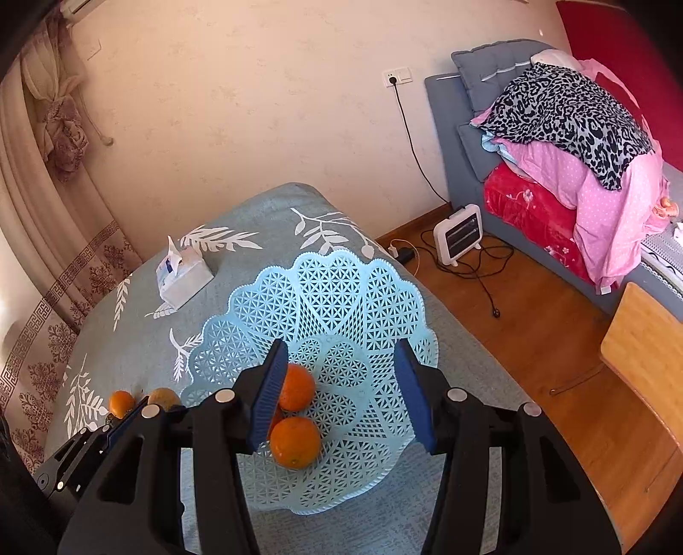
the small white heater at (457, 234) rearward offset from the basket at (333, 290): 91.7 centimetres
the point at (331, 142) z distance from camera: 111.4 centimetres
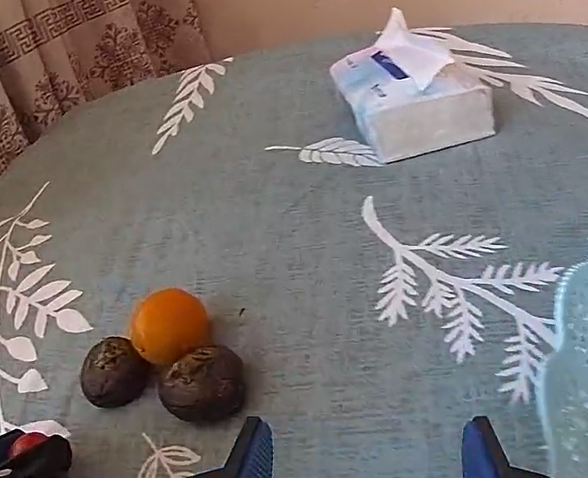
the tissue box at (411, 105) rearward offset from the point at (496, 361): 12.9 centimetres
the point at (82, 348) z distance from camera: 29.1 centimetres
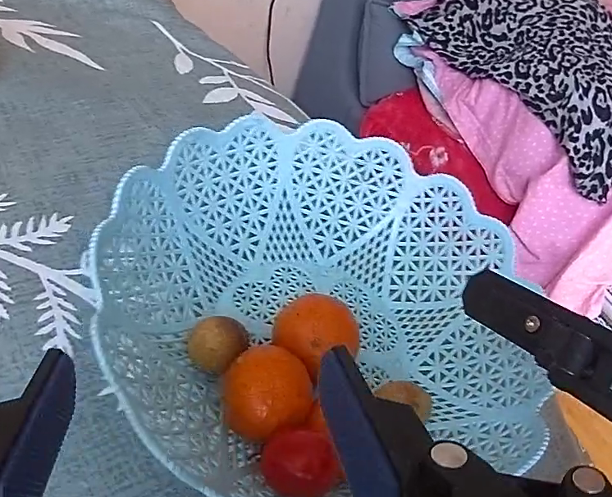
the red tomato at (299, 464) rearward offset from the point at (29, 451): 8.9 centimetres
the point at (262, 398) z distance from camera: 18.0 centimetres
